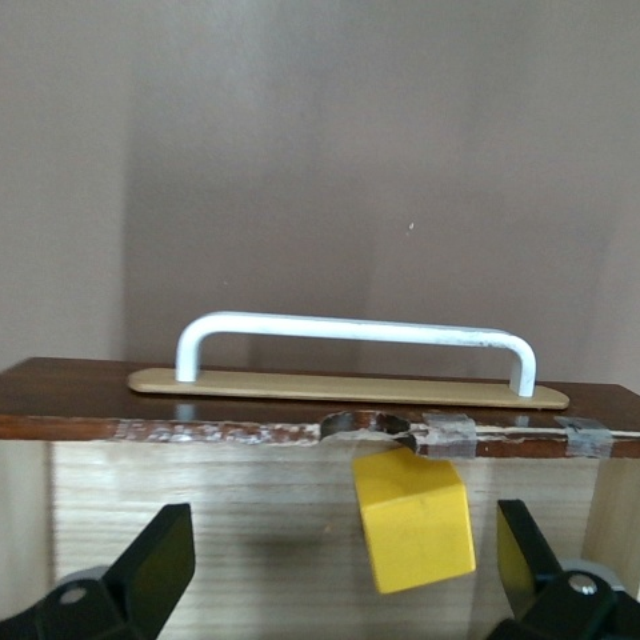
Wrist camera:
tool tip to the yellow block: 71 mm
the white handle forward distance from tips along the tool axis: 64 mm
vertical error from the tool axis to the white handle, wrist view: 53 mm up
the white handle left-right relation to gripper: left
